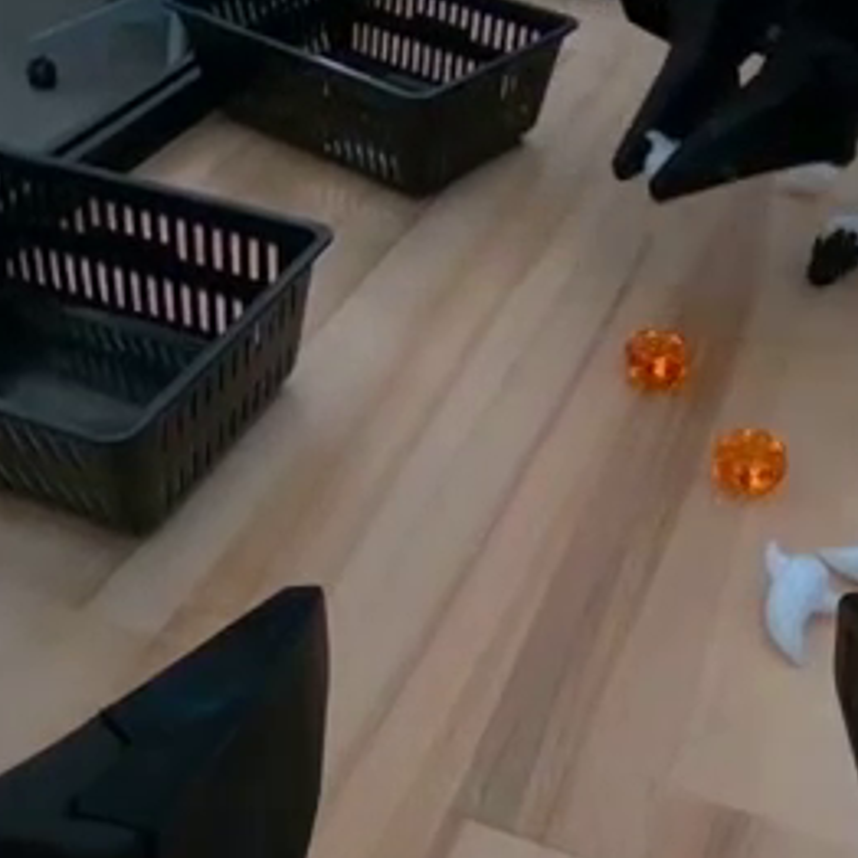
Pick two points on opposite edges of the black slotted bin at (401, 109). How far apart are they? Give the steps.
Actual span ≈ 16.4 cm
Edge pixels: (176, 4), (534, 120)
Span in pixels = √((534 - 176)² + (120 - 4)²) = 376 px
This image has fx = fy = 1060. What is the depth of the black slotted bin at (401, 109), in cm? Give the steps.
Depth = focal length × actual span / span in pixels = 1060 × 16.4 / 376 = 46.2 cm
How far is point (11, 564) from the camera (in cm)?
29.6
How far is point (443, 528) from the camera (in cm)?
31.5
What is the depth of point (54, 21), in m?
2.65
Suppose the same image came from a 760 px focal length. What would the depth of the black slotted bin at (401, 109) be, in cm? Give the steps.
Depth = focal length × actual span / span in pixels = 760 × 16.4 / 376 = 33.1 cm
